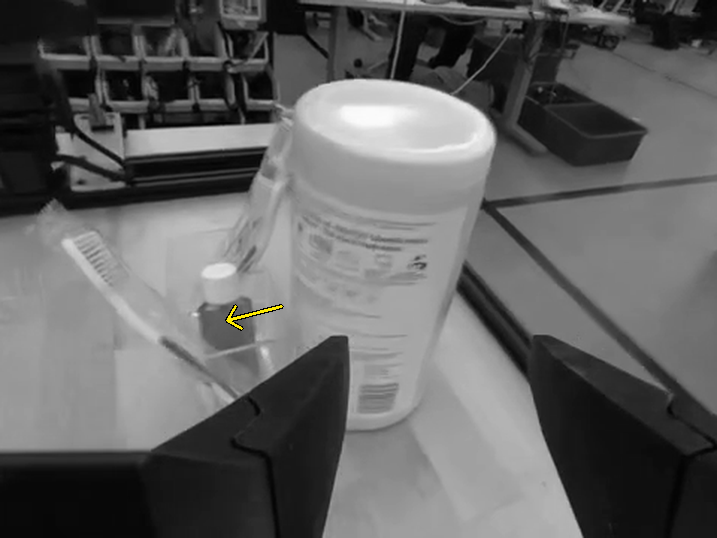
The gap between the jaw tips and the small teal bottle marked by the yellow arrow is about 237 millimetres.
